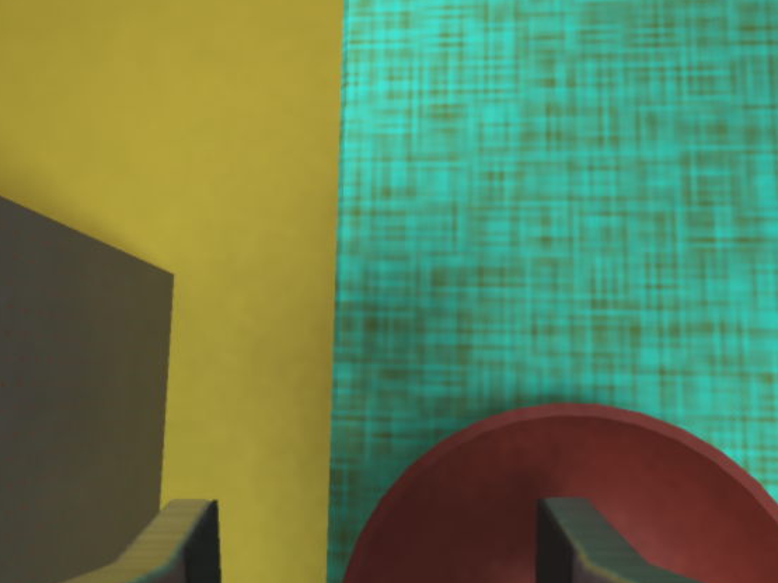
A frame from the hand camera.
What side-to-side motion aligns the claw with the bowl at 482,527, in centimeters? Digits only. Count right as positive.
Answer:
2.9
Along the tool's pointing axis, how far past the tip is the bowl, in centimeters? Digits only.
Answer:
4.0
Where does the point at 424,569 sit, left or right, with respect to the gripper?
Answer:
right
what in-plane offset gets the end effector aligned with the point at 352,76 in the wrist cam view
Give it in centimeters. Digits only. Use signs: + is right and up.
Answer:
[-0.8, 11.5]
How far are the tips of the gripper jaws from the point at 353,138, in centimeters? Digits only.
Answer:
12.0
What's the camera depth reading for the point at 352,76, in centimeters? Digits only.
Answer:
19.1
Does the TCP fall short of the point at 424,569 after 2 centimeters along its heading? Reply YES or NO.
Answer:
YES
